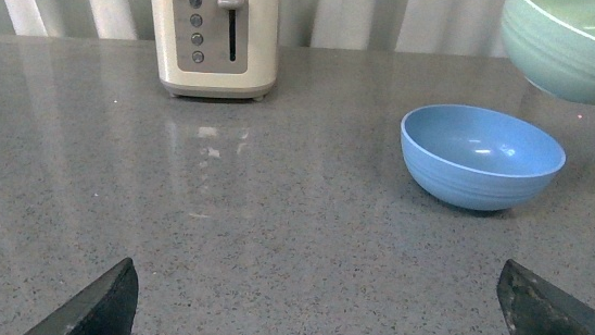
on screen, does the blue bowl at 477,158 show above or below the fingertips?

Above.

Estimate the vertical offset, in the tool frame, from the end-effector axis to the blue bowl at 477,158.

Down 0.123 m.

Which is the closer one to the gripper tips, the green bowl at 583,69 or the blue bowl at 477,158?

The green bowl.

